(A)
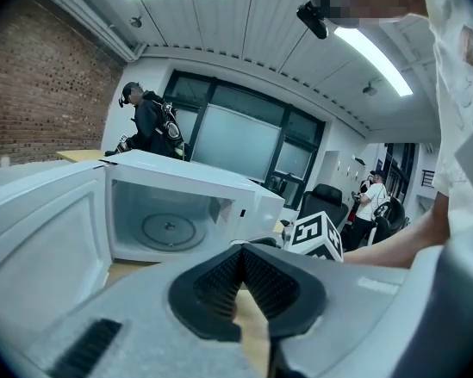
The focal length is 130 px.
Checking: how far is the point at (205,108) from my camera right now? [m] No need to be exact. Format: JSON {"answer_m": 2.2}
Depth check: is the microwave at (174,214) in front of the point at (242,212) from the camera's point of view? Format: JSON {"answer": false}
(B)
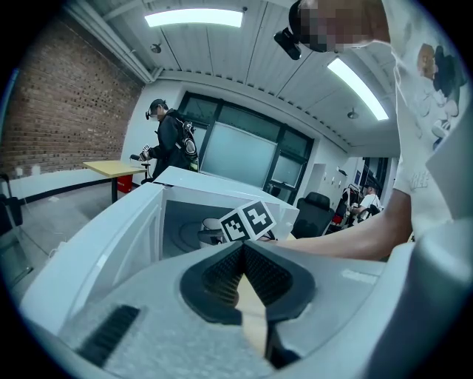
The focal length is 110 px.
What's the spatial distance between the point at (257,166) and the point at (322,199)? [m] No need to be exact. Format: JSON {"answer_m": 1.6}
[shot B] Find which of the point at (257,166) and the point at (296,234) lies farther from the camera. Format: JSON {"answer": "point at (257,166)"}
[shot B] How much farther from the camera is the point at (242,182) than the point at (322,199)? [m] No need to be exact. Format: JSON {"answer_m": 1.4}
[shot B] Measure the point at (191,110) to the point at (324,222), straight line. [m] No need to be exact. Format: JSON {"answer_m": 3.4}
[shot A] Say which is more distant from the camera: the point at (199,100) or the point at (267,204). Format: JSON {"answer": "point at (199,100)"}
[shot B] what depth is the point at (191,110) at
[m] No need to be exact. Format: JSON {"answer_m": 2.2}
